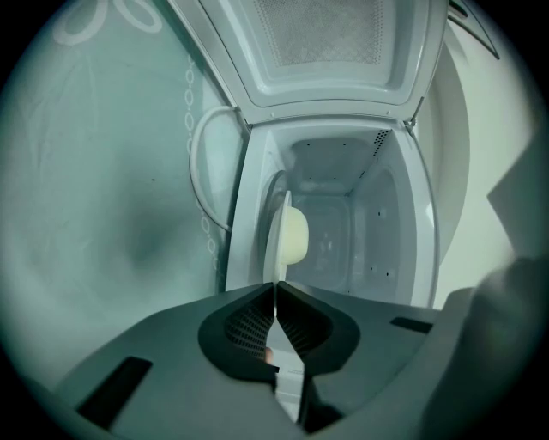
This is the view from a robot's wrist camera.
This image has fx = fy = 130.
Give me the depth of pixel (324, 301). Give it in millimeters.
67mm
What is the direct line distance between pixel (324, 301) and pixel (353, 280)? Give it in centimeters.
31.5cm
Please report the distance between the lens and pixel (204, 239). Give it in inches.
5.2in
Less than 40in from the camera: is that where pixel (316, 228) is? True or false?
true
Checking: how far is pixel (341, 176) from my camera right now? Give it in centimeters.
29.4cm
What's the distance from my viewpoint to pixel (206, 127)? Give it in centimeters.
11.7cm
